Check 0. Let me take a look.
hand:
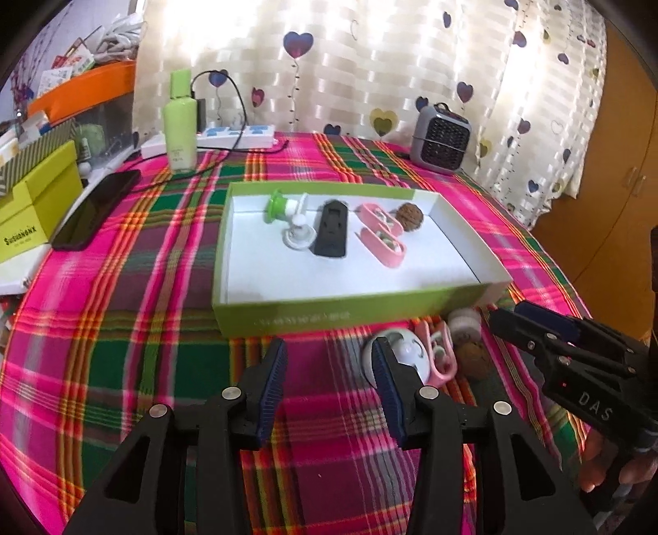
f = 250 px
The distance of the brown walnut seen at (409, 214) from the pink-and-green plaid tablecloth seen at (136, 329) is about 266 mm.
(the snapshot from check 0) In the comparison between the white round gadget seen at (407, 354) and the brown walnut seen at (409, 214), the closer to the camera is the white round gadget.
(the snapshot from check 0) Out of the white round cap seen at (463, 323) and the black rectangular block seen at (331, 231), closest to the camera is the white round cap.
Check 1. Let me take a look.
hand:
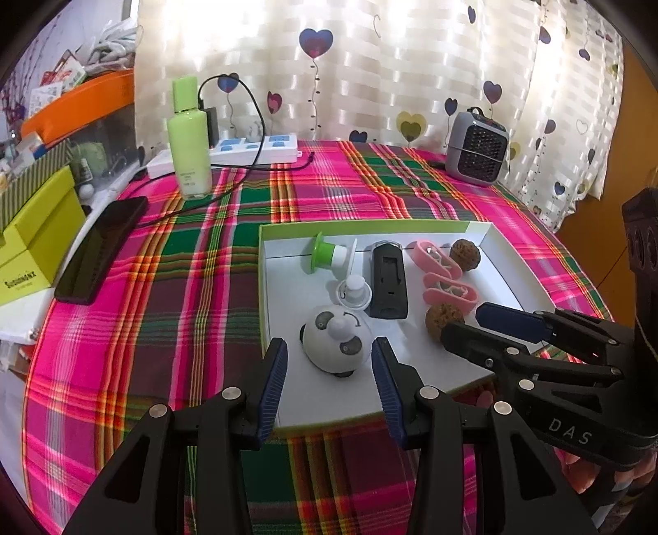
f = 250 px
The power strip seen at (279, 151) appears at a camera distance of 337 mm.
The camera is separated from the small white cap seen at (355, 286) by 162 mm.
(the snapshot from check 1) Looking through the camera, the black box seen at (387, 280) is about 179 mm away.
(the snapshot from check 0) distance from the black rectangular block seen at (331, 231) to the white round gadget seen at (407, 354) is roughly 117 mm
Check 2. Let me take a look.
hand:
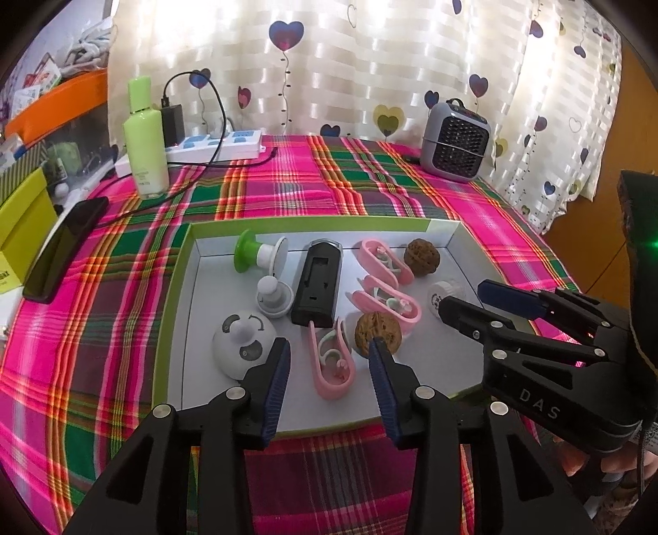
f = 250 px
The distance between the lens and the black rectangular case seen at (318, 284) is 161 mm.
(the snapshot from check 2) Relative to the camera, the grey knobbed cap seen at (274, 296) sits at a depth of 152 mm.
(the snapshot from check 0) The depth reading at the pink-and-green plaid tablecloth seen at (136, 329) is 138 mm.
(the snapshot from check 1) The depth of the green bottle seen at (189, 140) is 217 mm.
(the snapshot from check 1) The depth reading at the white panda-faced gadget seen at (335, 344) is 143 mm.
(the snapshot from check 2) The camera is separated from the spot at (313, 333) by 145 mm.
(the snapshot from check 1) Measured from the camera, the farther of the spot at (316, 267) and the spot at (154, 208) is the spot at (154, 208).
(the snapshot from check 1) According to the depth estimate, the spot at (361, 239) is 214 mm from the camera.
